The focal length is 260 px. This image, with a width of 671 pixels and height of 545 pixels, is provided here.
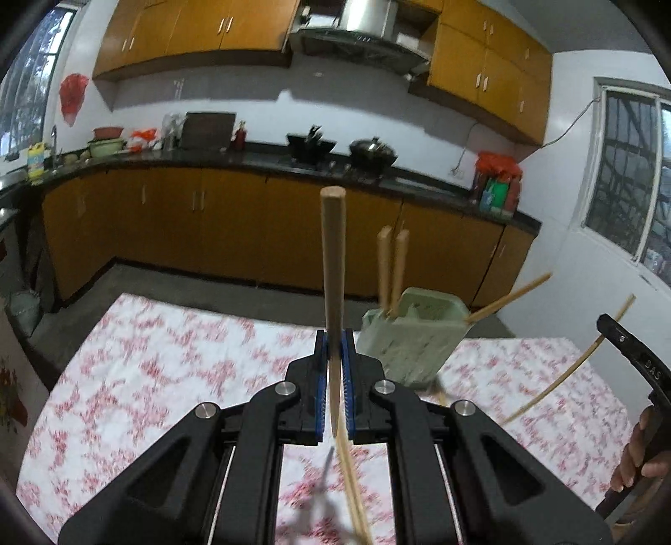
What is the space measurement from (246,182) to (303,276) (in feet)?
2.148

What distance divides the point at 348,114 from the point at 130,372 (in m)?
1.915

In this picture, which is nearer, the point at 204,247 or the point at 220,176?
the point at 220,176

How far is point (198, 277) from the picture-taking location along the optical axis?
1.572 m

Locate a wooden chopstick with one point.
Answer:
(332, 260)

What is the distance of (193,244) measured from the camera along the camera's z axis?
1410 millimetres

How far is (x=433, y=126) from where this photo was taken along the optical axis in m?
1.690

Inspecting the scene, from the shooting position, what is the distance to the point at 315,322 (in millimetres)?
1460

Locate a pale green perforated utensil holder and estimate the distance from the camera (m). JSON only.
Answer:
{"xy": [413, 336], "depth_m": 0.291}

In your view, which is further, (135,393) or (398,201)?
(398,201)

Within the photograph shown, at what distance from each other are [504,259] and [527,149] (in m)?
1.058

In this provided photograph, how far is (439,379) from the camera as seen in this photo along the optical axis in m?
0.390

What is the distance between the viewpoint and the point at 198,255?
144.7 cm

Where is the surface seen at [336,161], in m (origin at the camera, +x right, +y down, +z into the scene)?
(0.010, -0.787, 1.720)

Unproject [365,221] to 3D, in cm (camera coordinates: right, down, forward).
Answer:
(17.6, -28.3, 143.6)

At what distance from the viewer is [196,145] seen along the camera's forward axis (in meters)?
1.548

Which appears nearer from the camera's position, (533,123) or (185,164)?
(185,164)

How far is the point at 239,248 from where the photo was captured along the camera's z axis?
1454 millimetres

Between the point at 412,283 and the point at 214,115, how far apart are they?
6.089 feet
